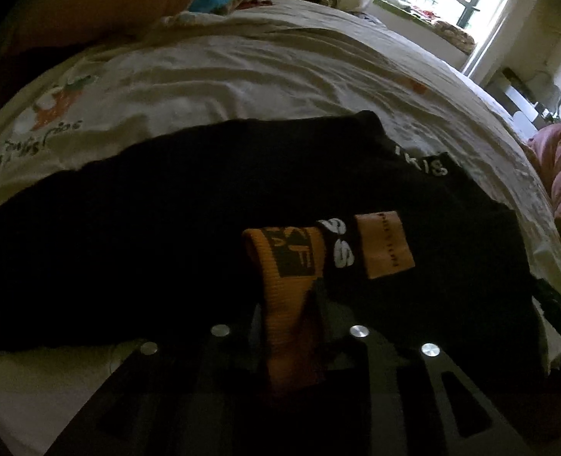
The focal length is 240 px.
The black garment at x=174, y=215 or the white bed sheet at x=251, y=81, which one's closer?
Pretty sure it's the black garment.
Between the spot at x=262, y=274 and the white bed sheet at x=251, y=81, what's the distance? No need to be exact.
approx 220 mm
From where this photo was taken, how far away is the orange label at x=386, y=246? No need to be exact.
Maybe 149 mm.
